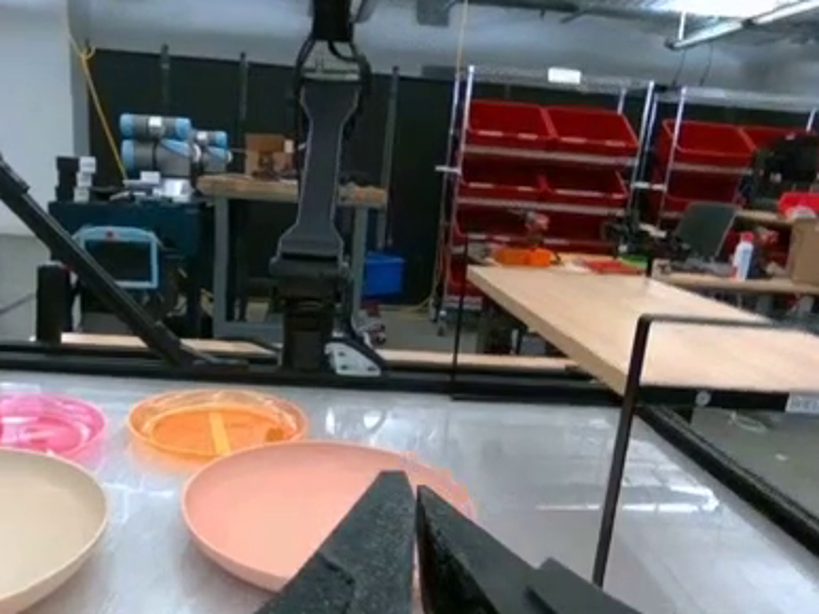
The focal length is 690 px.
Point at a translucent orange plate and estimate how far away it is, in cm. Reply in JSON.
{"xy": [197, 426], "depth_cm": 61.8}
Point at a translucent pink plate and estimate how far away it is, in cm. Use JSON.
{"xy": [43, 424], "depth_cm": 59.0}
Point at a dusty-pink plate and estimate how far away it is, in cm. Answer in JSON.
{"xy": [274, 494], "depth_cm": 49.3}
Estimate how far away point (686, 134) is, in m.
3.865
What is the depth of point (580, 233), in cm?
376.8
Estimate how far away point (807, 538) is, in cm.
48.6
